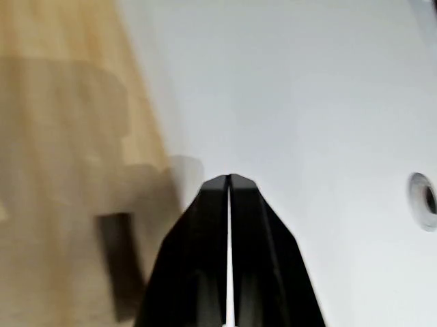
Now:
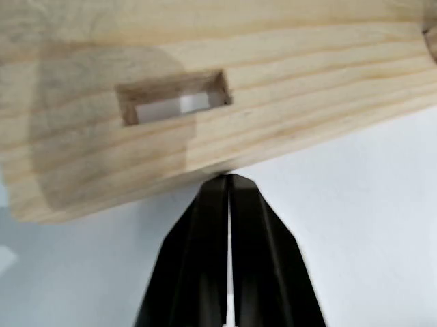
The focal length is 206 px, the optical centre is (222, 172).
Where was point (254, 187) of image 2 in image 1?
on the gripper
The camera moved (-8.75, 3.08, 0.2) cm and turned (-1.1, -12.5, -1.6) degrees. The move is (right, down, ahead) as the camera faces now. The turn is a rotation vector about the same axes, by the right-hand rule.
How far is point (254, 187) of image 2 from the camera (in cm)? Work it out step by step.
Match in image 1: it moves with the camera, so can't triangulate
Depth ≈ 8.1 cm
